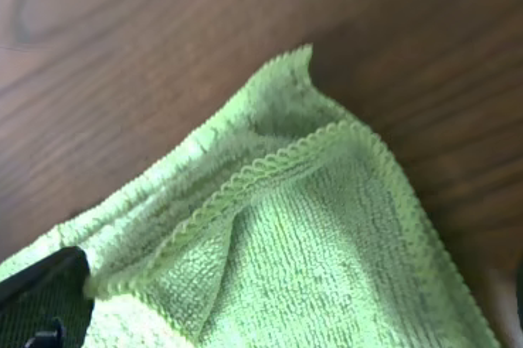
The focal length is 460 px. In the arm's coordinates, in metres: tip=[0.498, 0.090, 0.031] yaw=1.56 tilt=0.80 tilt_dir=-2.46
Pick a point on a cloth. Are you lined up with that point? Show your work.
Cloth: at (268, 258)
Going straight down, the gripper lands at: (365, 261)
Offset right in the image ≈ -0.031 m
Offset up in the image ≈ -0.002 m
Image right, in the arm's axes = (cos(yaw), sin(yaw)) = (cos(1.56), sin(1.56)) = (0.011, 1.000)
Image up, in the arm's axes = (-sin(yaw), cos(yaw)) = (-1.000, 0.011)
Move = offset right * image right + offset up * image up = -0.031 * (0.011, 1.000) + (-0.002) * (-1.000, 0.011) = (0.002, -0.031) m
Target = tip + move = (0.498, 0.090) + (0.002, -0.031) = (0.500, 0.059) m
Length of the move = sqrt(0.002^2 + (-0.031)^2) = 0.031 m
Lined up (within 0.02 m)? 0.031 >= 0.02, so no
